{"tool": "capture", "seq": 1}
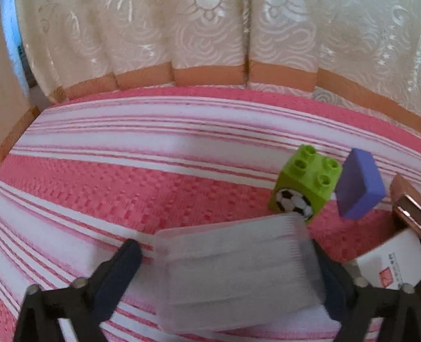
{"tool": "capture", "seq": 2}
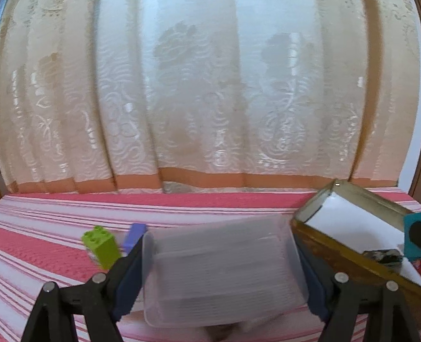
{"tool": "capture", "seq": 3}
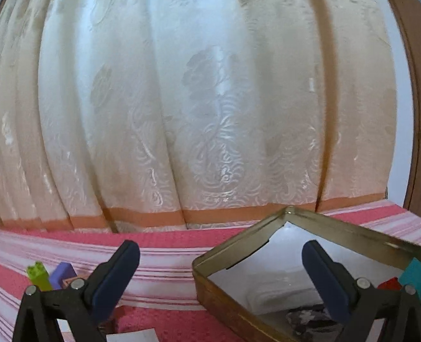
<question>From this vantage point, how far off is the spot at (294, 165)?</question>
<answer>It's roughly 33.6 centimetres from the lens.</answer>
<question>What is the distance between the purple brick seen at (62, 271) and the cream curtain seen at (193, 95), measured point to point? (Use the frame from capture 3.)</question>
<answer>Just about 31.2 centimetres.</answer>
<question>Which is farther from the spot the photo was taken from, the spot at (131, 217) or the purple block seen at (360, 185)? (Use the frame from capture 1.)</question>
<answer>My answer is the spot at (131, 217).</answer>
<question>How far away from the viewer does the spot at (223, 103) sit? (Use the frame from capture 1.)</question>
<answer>Depth: 21.7 centimetres.</answer>
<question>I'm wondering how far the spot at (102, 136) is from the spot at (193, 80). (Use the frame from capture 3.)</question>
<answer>I get 18.6 centimetres.</answer>
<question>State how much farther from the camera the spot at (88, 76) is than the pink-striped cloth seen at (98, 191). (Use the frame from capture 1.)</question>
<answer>The spot at (88, 76) sits 10.0 centimetres further back.</answer>
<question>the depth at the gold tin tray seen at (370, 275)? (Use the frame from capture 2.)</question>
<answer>12.7 centimetres, roughly.</answer>
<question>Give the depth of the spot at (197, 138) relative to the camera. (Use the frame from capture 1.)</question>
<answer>The spot at (197, 138) sits about 17.8 centimetres away.</answer>
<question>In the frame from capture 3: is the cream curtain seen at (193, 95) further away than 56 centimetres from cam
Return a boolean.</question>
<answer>False</answer>
